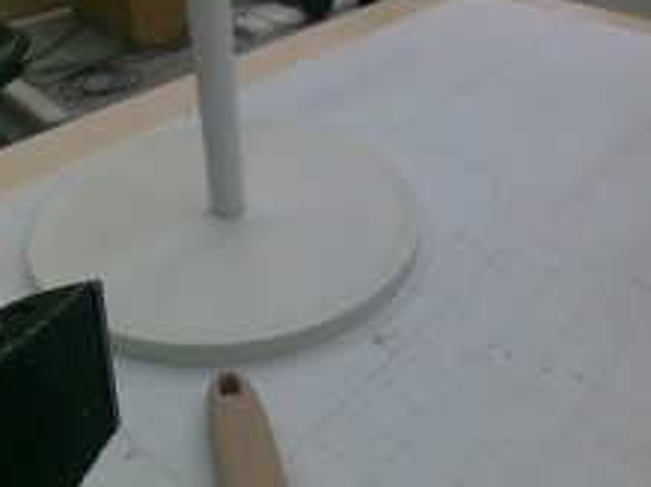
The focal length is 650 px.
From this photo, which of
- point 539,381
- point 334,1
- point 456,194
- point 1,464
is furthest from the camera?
point 334,1

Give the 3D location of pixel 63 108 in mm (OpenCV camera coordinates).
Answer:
(-760, -393, 1939)

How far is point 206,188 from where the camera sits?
0.376 m

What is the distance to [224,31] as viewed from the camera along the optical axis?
30.2 centimetres

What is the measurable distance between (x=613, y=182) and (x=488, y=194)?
0.084 m

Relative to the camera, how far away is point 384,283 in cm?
31.1

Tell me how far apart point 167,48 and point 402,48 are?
1903 mm

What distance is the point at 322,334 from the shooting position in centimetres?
29.1

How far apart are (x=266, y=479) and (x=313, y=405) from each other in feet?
0.155

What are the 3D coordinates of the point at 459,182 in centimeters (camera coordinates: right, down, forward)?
(8.4, -3.8, 40.3)

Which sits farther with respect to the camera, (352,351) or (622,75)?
(622,75)

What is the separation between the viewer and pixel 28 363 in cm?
7.1

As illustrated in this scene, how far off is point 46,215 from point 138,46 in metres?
2.128

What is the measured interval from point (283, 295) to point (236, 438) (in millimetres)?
84

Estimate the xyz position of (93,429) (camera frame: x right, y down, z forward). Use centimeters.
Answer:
(-3.0, 2.4, 8.4)

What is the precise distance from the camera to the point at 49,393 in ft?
0.245

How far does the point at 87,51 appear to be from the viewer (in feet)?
7.506

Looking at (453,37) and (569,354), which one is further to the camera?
(453,37)

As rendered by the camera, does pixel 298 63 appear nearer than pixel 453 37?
Yes

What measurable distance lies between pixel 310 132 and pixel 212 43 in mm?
138

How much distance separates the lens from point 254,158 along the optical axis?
40.3cm

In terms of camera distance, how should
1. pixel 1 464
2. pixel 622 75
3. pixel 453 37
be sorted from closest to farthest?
pixel 1 464 < pixel 622 75 < pixel 453 37

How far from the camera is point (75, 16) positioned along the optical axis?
257.0cm
